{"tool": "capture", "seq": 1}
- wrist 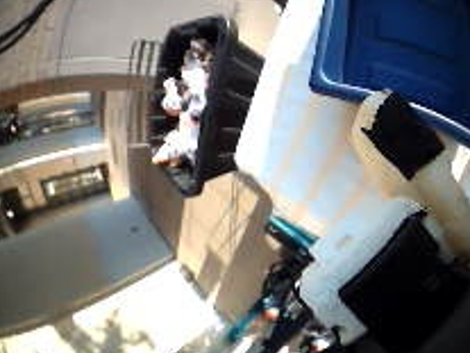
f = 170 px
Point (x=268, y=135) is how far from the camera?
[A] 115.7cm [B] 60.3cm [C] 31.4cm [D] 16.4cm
[C] 31.4cm
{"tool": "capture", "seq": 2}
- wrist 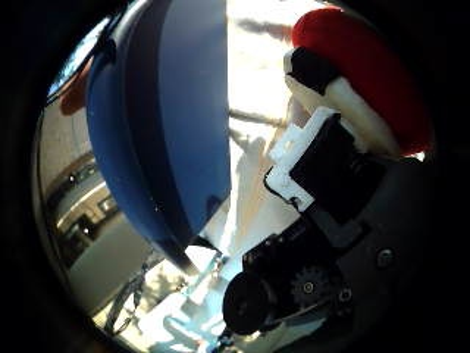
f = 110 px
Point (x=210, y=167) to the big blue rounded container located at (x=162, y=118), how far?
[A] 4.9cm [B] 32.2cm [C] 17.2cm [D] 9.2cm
[A] 4.9cm
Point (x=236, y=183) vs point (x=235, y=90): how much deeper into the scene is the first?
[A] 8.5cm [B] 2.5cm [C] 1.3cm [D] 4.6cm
[D] 4.6cm
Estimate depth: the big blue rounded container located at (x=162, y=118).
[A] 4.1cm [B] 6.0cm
[A] 4.1cm
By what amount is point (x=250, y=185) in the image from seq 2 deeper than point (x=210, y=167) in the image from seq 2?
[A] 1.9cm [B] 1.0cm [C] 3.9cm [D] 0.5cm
[C] 3.9cm
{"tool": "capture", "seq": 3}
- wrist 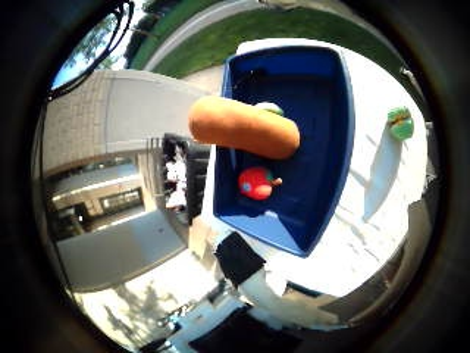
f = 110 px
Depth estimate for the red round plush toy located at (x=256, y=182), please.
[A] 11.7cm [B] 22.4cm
[B] 22.4cm
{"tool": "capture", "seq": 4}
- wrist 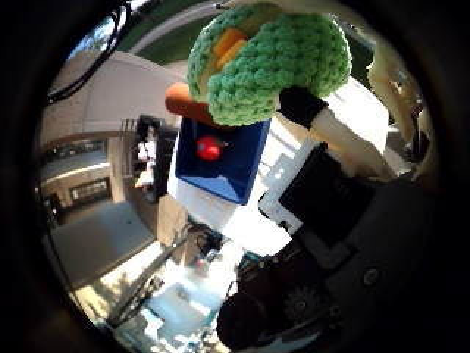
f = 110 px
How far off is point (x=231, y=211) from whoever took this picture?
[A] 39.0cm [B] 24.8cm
[A] 39.0cm
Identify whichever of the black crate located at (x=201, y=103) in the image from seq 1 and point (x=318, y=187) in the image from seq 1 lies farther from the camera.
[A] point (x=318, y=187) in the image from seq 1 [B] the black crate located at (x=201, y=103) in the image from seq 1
[B] the black crate located at (x=201, y=103) in the image from seq 1
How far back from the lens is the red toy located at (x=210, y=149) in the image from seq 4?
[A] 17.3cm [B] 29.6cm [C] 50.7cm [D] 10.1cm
[B] 29.6cm
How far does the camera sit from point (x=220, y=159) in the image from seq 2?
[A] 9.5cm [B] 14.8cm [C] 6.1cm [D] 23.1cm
[A] 9.5cm
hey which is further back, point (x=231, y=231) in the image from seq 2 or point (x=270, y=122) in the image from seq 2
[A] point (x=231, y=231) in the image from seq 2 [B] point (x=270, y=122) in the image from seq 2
[A] point (x=231, y=231) in the image from seq 2
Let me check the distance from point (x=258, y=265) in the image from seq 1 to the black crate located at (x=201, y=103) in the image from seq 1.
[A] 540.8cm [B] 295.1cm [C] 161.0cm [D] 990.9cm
[C] 161.0cm
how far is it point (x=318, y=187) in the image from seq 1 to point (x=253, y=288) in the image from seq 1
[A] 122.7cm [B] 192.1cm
[B] 192.1cm
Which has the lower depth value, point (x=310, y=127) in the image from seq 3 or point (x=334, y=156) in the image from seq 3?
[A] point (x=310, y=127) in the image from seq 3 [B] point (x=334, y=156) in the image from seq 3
[B] point (x=334, y=156) in the image from seq 3
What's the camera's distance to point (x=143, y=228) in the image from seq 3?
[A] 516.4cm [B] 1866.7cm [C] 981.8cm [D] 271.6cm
[D] 271.6cm
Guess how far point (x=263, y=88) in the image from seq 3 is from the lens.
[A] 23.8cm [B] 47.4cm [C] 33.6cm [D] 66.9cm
[A] 23.8cm
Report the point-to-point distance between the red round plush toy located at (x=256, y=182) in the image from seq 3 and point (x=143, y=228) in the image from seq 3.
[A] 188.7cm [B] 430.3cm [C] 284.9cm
[B] 430.3cm
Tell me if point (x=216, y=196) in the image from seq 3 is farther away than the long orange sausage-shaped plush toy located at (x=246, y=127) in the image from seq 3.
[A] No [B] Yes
[B] Yes
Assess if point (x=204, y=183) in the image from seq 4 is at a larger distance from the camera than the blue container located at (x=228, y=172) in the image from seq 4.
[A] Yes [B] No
[B] No
